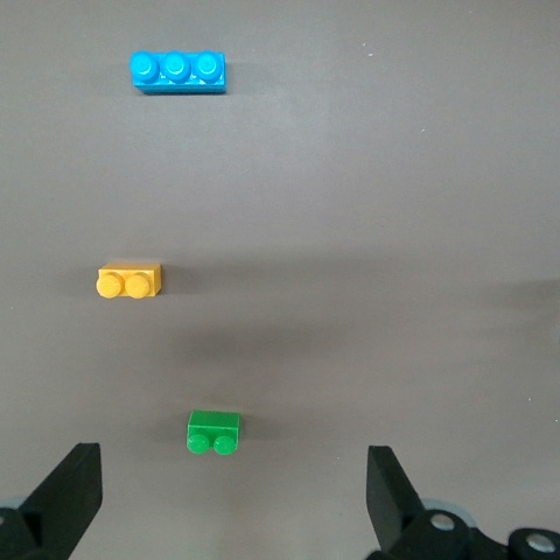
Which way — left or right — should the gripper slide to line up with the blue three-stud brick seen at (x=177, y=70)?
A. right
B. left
B
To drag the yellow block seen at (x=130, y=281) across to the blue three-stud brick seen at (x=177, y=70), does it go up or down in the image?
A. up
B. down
A
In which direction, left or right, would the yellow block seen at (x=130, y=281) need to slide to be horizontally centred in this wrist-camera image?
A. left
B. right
B
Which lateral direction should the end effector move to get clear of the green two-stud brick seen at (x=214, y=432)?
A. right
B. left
A
